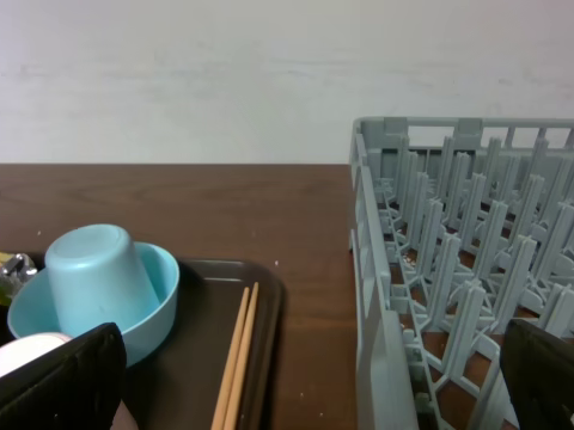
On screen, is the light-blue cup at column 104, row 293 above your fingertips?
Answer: yes
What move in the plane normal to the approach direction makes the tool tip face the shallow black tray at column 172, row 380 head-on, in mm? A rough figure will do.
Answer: 95 millimetres left, 154 millimetres down
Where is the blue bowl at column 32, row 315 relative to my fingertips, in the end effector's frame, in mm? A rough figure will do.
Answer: 201 millimetres left, 116 millimetres down, 154 millimetres forward
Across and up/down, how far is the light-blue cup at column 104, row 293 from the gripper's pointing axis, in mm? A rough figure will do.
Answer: 138 millimetres left, 90 millimetres down
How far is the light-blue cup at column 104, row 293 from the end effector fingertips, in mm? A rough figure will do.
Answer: 221 millimetres
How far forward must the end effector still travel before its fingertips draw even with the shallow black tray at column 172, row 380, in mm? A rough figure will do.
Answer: 131 millimetres
